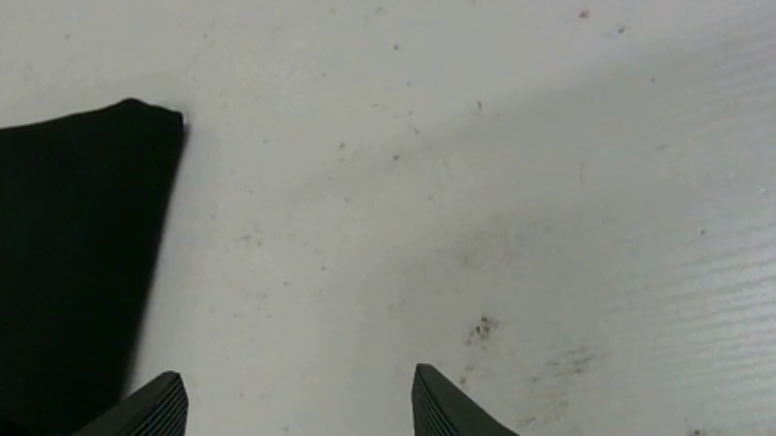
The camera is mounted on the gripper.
Q1. In the approach direction, what's the distance between the fingertips and the black fabric seen at 41,216 in mm?
A1. Roughly 183mm

Q2. Compute the lateral displacement of the black fabric seen at 41,216 from the center of the fingertips. Answer in mm.
A2. 140mm to the left

